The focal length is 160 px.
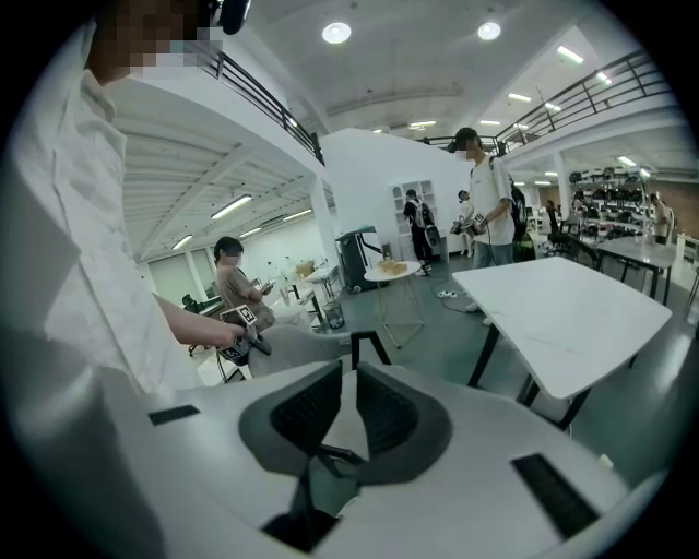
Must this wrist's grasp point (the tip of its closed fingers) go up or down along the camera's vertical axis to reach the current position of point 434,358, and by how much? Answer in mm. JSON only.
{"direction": "down", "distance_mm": 566}

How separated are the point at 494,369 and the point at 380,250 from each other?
2.307 meters

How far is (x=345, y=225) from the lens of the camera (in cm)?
380.5

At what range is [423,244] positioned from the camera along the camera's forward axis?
116.16 inches

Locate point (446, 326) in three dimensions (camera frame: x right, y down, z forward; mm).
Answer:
(931, 456, 1471)

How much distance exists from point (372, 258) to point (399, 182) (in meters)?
2.086

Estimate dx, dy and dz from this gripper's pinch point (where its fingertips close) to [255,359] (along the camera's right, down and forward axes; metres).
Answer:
(-0.294, 0.191, 0.330)

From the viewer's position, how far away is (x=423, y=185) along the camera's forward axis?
3.308 meters

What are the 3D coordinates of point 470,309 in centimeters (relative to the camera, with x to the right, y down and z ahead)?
(131.2, 31.7, 158.9)

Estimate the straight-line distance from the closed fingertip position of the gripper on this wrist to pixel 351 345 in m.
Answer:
0.657

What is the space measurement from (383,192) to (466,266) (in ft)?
7.908

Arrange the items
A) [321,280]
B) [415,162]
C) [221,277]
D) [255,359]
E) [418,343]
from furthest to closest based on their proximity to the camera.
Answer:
1. [415,162]
2. [321,280]
3. [418,343]
4. [221,277]
5. [255,359]

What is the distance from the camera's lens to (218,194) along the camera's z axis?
8.084 ft

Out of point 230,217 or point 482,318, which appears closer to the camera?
point 482,318

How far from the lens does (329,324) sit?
203.6 cm

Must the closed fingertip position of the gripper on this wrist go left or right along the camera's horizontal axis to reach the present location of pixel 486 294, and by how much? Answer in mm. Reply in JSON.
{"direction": "right", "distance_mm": 489}

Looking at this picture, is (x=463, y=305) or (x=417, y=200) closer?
(x=463, y=305)

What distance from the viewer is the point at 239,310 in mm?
434

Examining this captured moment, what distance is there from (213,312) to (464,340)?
12.929 ft

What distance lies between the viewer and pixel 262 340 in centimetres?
48.5

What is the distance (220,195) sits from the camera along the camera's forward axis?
2.527 m

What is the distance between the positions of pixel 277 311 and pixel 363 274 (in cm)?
171.3

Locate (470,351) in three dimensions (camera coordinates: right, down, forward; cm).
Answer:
(95.4, 56.7, 110.5)

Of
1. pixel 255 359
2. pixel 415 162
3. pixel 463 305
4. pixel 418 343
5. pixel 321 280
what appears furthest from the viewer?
pixel 415 162

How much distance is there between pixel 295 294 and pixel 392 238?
2.722 m

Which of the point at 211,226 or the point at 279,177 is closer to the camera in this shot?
the point at 279,177

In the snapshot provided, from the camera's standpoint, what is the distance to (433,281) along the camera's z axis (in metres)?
2.590
